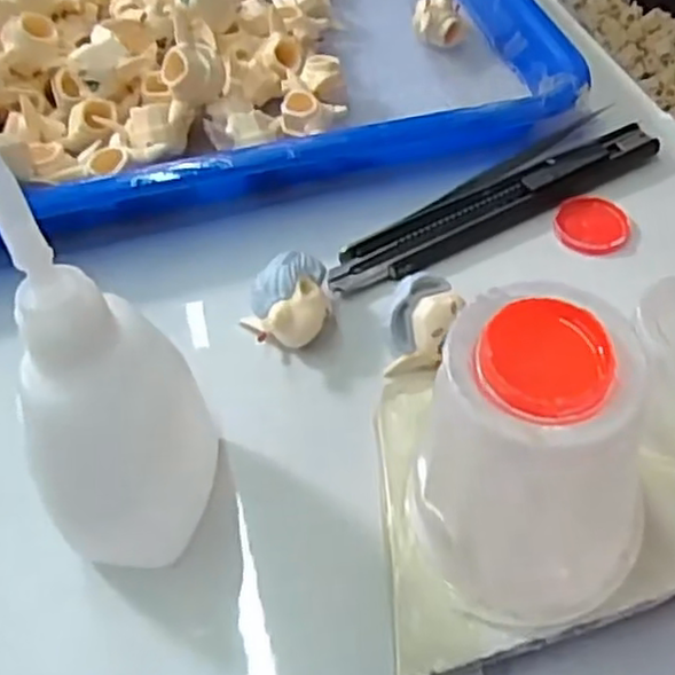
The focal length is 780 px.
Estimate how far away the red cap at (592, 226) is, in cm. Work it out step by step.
Edges: (554, 226), (632, 226)
Real size across the line of sight ~ 2.7 cm
Size in the image = 632 - 554 = 78 px
Depth = focal length * real size / size in the image = 780 * 2.7 / 78 = 27.0 cm
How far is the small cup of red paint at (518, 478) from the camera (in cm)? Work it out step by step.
Edges: (535, 284), (531, 630)
Real size across the line of sight ~ 7.4 cm
Size in the image = sqrt((535 - 531)**2 + (630 - 284)**2) = 346 px
Depth = focal length * real size / size in the image = 780 * 7.4 / 346 = 16.7 cm
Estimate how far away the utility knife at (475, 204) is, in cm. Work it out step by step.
Edges: (328, 287), (649, 134)
Real size across the line of sight ~ 12.5 cm
Size in the image = sqrt((649 - 328)**2 + (287 - 134)**2) = 356 px
Depth = focal length * real size / size in the image = 780 * 12.5 / 356 = 27.4 cm
